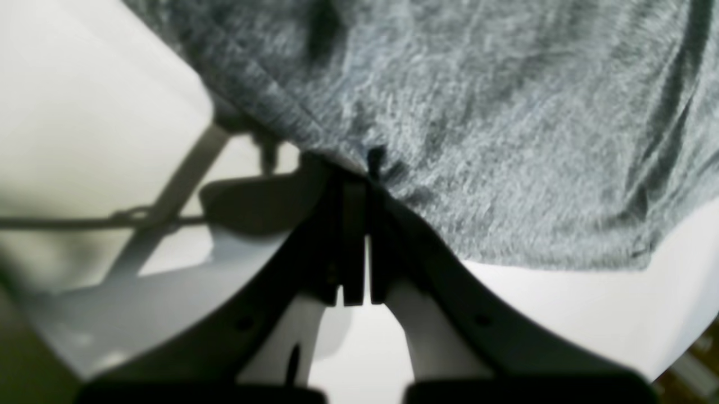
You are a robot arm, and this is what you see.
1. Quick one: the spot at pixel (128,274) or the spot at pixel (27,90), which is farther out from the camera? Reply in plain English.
The spot at pixel (128,274).
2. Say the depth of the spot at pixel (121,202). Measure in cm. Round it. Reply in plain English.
About 10 cm from the camera.
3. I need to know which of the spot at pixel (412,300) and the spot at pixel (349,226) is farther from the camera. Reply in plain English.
The spot at pixel (349,226) is further away.
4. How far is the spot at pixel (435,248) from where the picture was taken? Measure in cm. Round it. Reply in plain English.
Estimated at 8 cm.
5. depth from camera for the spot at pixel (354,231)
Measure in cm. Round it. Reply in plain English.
About 9 cm from the camera.
